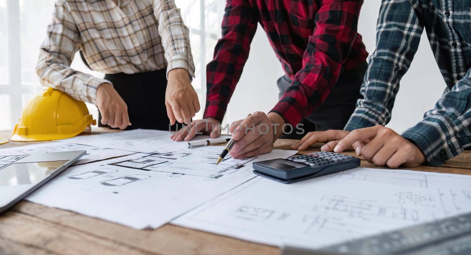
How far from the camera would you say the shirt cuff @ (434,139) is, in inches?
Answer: 28 inches
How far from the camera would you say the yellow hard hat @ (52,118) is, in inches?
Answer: 46 inches
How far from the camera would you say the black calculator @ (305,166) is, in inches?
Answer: 24 inches
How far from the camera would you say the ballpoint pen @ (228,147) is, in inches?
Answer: 30 inches
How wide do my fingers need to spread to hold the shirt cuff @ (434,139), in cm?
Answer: 10 centimetres
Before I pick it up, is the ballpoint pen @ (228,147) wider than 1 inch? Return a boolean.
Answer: False
